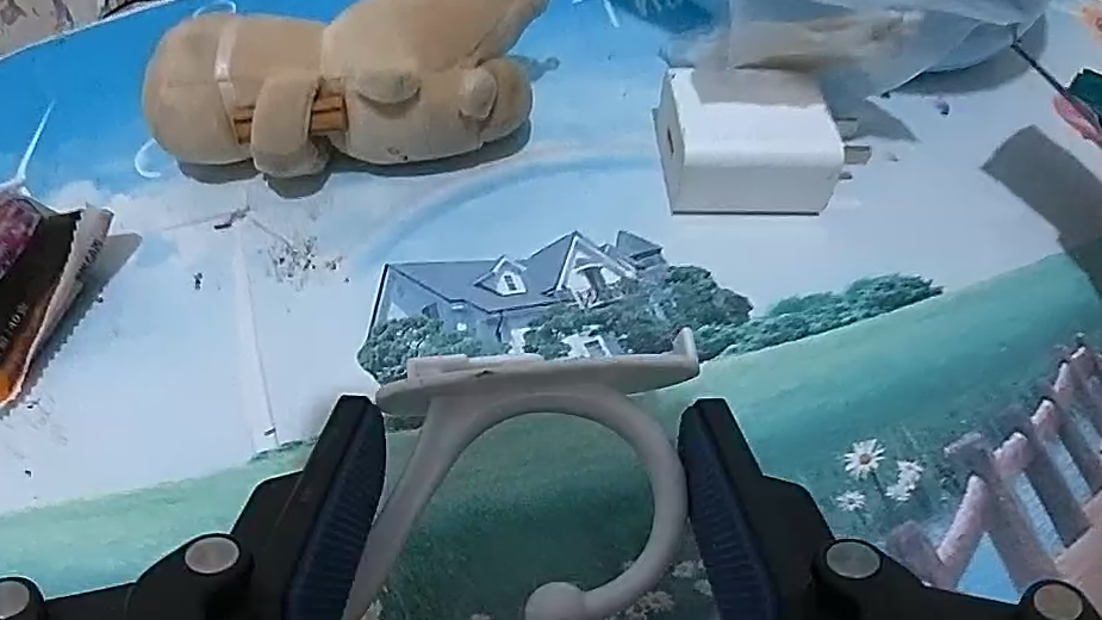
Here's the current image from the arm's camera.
Q1. Moving the white charger cube at 749,141 away from the photo's centre by pushing: which side is the pusher on, right or left?
A1. left

Q2. Turned a quarter turn counterclockwise, would the white charger cube at 749,141 sit above the plush toy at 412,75 in the picture?
A2. yes

